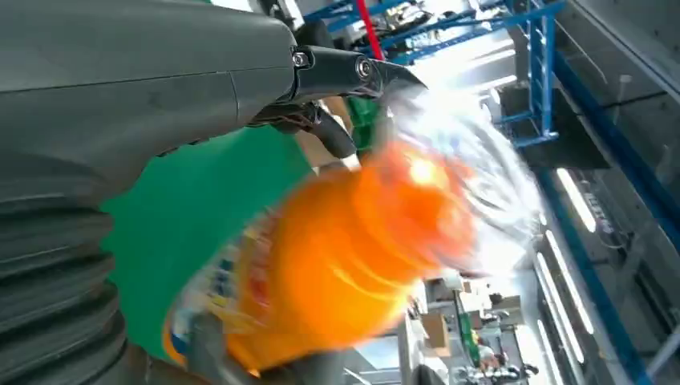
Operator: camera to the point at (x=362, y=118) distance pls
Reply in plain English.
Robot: Approximately 2.79 metres.
